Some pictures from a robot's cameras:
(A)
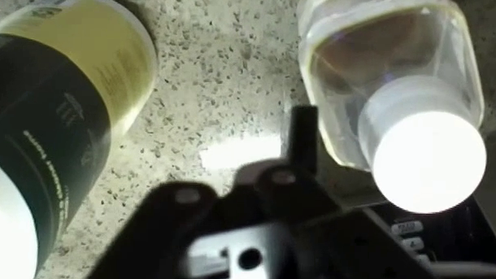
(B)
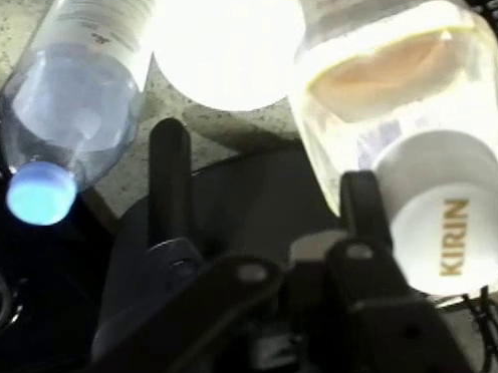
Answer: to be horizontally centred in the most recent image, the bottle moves left.
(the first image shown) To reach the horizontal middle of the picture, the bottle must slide left.
